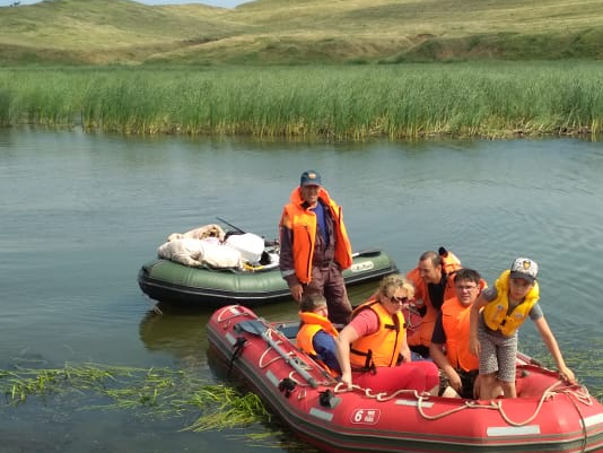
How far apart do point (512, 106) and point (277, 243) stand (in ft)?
42.0

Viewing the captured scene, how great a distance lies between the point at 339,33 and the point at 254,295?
190 feet

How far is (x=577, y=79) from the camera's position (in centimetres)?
2534

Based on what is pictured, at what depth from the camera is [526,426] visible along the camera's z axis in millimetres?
5672

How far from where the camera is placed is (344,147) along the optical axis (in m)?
21.0

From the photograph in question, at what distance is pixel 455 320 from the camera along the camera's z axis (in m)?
6.71

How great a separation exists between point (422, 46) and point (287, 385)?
51.5m

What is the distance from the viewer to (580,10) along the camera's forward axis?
6691 cm

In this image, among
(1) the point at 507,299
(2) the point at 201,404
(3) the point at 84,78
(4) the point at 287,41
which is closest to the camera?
(1) the point at 507,299

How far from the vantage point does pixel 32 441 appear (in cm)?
672

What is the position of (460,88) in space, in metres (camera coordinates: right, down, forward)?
(3.67, -3.19, 23.51)

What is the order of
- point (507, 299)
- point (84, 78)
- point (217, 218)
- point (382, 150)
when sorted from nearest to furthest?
point (507, 299)
point (217, 218)
point (382, 150)
point (84, 78)

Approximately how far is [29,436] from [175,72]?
3543 centimetres

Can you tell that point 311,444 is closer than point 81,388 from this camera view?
Yes

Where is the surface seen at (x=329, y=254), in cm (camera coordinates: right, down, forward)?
(23, 23, 834)

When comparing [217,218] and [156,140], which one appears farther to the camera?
[156,140]

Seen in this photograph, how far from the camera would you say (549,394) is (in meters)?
5.84

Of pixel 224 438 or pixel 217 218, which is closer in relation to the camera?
pixel 224 438

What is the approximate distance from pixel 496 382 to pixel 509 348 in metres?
0.26

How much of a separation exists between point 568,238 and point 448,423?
690 centimetres

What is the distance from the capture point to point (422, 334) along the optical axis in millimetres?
7397

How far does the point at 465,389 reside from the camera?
22.0 feet

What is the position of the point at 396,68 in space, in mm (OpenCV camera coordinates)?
(3814, -6308, 40663)
